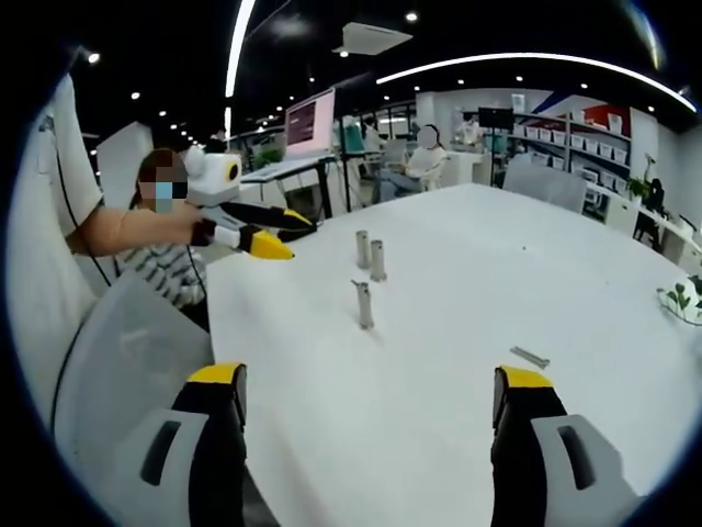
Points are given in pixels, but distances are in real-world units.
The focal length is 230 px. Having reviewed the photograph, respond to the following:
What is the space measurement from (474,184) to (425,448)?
3.748 feet

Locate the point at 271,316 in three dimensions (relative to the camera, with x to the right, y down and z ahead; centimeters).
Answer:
(-13.3, 7.2, 31.8)

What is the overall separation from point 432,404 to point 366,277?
240mm

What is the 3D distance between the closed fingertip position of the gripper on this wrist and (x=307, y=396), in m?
0.121

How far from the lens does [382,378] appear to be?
220 mm

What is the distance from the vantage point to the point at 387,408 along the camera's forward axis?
0.189m

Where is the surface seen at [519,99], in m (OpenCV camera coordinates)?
(3.332, -3.577, 3.102)

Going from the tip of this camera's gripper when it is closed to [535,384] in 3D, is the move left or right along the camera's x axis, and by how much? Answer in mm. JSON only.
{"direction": "right", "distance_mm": 74}

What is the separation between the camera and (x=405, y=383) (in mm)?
212

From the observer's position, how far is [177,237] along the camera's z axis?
0.245 m

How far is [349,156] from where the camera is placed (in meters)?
1.833

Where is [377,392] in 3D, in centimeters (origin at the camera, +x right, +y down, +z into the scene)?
(1.5, 12.3, 20.6)

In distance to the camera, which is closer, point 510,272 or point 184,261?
point 510,272

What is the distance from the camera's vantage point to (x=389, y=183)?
218.0cm

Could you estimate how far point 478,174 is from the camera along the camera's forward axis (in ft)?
10.778

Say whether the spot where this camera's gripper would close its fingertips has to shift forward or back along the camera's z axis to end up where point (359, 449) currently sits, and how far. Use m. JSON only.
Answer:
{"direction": "forward", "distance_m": 0.029}

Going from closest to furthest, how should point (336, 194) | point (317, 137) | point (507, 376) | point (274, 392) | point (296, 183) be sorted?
1. point (507, 376)
2. point (274, 392)
3. point (317, 137)
4. point (296, 183)
5. point (336, 194)

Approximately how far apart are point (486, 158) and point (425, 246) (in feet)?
12.447

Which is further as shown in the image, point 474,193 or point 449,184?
point 449,184

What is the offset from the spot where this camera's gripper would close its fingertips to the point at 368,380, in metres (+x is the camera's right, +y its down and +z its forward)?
(0.001, 0.054, 0.095)

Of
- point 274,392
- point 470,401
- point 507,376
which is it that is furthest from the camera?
point 274,392

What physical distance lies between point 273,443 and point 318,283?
10.35 inches

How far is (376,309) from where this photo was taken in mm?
316

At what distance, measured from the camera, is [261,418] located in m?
0.180

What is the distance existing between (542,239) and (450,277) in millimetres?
329

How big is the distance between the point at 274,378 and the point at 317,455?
103mm
